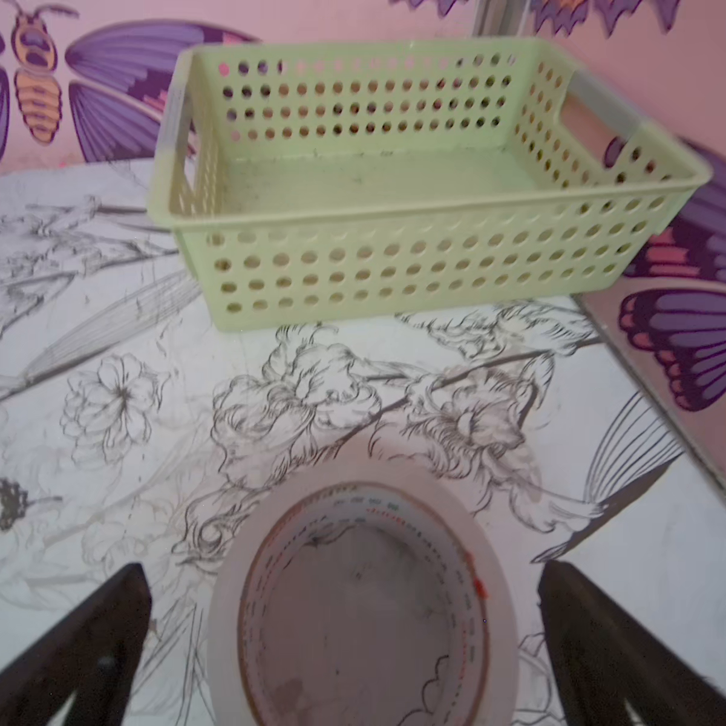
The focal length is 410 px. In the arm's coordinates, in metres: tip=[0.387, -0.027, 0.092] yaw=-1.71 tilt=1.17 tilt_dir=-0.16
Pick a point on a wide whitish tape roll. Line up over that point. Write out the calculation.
Wide whitish tape roll: pixel (327, 631)
Going straight down, the gripper lands at: (337, 649)
Offset right in the image ~ -0.004 m
Offset up in the image ~ 0.006 m
Image right, in the arm's axes = (cos(yaw), sin(yaw)) = (cos(-1.71), sin(-1.71)) = (-0.139, -0.990)
Image up, in the arm's axes = (-sin(yaw), cos(yaw)) = (0.990, -0.139)
Move = offset right * image right + offset up * image up = -0.004 * (-0.139, -0.990) + 0.006 * (0.990, -0.139) = (0.006, 0.003) m
Target = tip + move = (0.387, -0.027) + (0.006, 0.003) = (0.393, -0.024) m
Distance to move = sqrt(0.006**2 + 0.003**2) = 0.007 m
Lined up before the move (within 0.02 m)? 0.007 < 0.02, so yes
